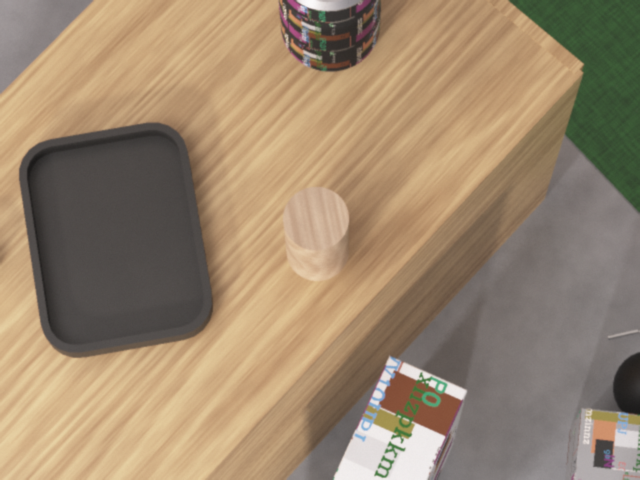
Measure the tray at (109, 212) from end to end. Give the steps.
True size ≈ 14.6 cm
Endpoints: (96, 131), (132, 348)
Size in the image = √((132 - 96)² + (348 - 131)²) = 220 px
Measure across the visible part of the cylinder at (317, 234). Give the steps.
True size ≈ 3.9 cm
Endpoints: (285, 234), (348, 234)
Size in the image = 348 - 285 = 63 px
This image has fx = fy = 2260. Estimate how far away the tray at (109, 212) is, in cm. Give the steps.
Distance = focal length · true size / size in the image = 2260 · 14.6 / 220 = 150.0 cm
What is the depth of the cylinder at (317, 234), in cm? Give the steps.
Distance = focal length · true size / size in the image = 2260 · 3.9 / 63 = 139.9 cm
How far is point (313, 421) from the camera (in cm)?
163.0
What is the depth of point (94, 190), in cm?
147.3
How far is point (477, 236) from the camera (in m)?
1.635
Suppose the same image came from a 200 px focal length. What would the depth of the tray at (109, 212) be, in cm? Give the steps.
Distance = focal length · true size / size in the image = 200 · 14.6 / 220 = 13.3 cm
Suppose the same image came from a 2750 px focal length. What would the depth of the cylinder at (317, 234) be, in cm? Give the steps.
Distance = focal length · true size / size in the image = 2750 · 3.9 / 63 = 170.2 cm
